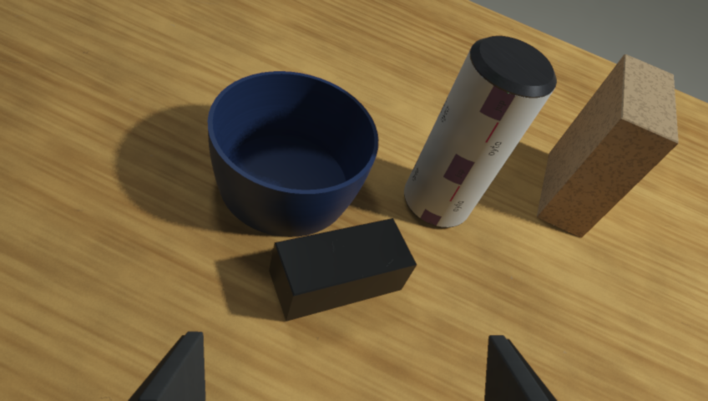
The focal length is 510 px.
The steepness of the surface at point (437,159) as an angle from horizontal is 90°.
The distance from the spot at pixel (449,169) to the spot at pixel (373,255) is 7.6 cm.
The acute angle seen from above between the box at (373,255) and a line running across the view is 22°.
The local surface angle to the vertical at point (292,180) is 90°.
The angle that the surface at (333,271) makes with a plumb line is 90°.
